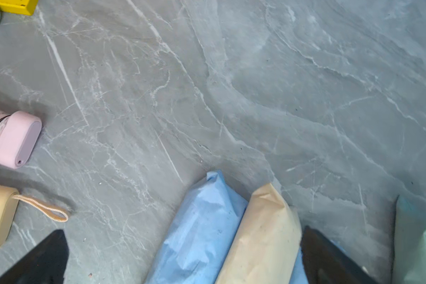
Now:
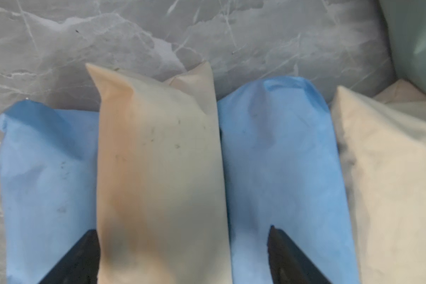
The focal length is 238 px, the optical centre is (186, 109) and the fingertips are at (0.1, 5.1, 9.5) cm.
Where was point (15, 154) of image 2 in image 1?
[212, 192]
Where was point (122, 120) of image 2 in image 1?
[271, 214]
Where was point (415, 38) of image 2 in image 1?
[406, 271]
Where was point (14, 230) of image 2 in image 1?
[189, 224]
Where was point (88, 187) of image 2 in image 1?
[234, 229]
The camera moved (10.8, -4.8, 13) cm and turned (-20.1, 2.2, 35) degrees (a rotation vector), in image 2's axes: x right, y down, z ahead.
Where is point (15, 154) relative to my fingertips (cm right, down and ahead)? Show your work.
In image 1: (212, 192)
Lens distortion: small
Without the rotation = (212, 192) rotated by (20.1, -2.2, -35) degrees = (219, 85)
Parallax in x = 219 − 15 = 204 px
Pixels from centre = 219 − 186 = 33 px
Depth = (focal length × move right − pixels from centre × move ahead) / parallax = (238 × 10.8 − 33 × 13) / 204 = (2570.4 − 429) / 204 = 2141.4 / 204 = 10.5 cm
Right of the camera = (x − centre x) × depth / focal length = (15 − 186) × 10.5 / 238 = -7.5 cm
Down from the camera = (y − centre y) × depth / focal length = (154 − 109) × 10.5 / 238 = 2.0 cm
Offset = (right, down, depth) − fingertips = (-7.5, 2.0, 10.5) − (0.1, 5.1, 9.5) = (-7.6, -3.1, 1.0) cm
Between the fingers? no
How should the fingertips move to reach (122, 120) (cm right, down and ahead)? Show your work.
In image 1: (271, 214)
Lens distortion: small
Without the rotation = (271, 214) rotated by (20.1, -2.2, -35) degrees = (275, 69)
Parallax in x = 275 − 122 = 153 px
Pixels from centre = 275 − 186 = 89 px
Depth = (focal length × move right − pixels from centre × move ahead) / parallax = (238 × 10.8 − 89 × 13) / 153 = (2570.4 − 1157) / 153 = 1413.4 / 153 = 9.2 cm
Right of the camera = (x − centre x) × depth / focal length = (122 − 186) × 9.2 / 238 = -2.5 cm
Down from the camera = (y − centre y) × depth / focal length = (120 − 109) × 9.2 / 238 = 0.4 cm
Offset = (right, down, depth) − fingertips = (-2.5, 0.4, 9.2) − (0.1, 5.1, 9.5) = (-2.6, -4.7, -0.3) cm
Between the fingers? no
